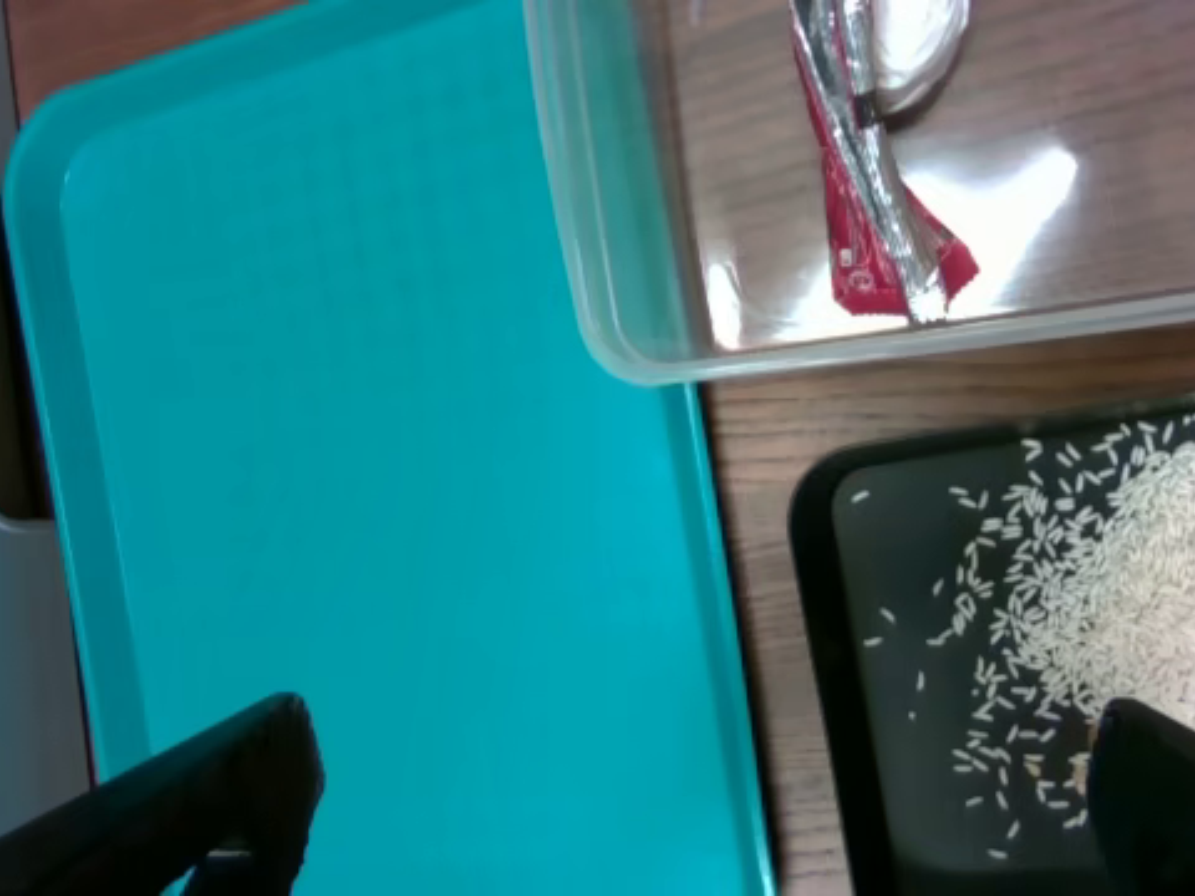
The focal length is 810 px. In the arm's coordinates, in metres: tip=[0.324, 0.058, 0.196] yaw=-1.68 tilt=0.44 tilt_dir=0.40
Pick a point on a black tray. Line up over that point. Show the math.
Black tray: pixel (875, 546)
Going straight down, the gripper lands at: (826, 515)
Gap right in the picture: about 0.017 m
Gap up in the picture: about -0.011 m
Picture right, in the arm's axes = (cos(yaw), sin(yaw)) = (cos(-1.68), sin(-1.68)) = (-0.109, -0.994)
Picture up, in the arm's axes = (-sin(yaw), cos(yaw)) = (0.994, -0.109)
Move = gap right * picture right + gap up * picture up = 0.017 * (-0.109, -0.994) + (-0.011) * (0.994, -0.109) = (-0.013, -0.016) m
Target = tip + move = (0.324, 0.058) + (-0.013, -0.016) = (0.311, 0.042) m
Distance to move = sqrt((-0.013)^2 + (-0.016)^2) = 0.021 m
Lined up already (within 0.02 m)? 0.021 >= 0.02, so no
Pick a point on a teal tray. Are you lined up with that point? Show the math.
Teal tray: pixel (389, 518)
Going straight down, the gripper lands at: (826, 515)
Gap right in the picture: about -0.179 m
Gap up in the picture: about -0.010 m
Picture right, in the arm's axes = (cos(yaw), sin(yaw)) = (cos(-1.68), sin(-1.68)) = (-0.109, -0.994)
Picture up, in the arm's axes = (-sin(yaw), cos(yaw)) = (0.994, -0.109)
Move = gap right * picture right + gap up * picture up = -0.179 * (-0.109, -0.994) + (-0.010) * (0.994, -0.109) = (0.010, 0.179) m
Target = tip + move = (0.324, 0.058) + (0.010, 0.179) = (0.334, 0.237) m
Distance to move = sqrt(0.010^2 + 0.179^2) = 0.179 m
Lined up (within 0.02 m)? 0.179 >= 0.02, so no
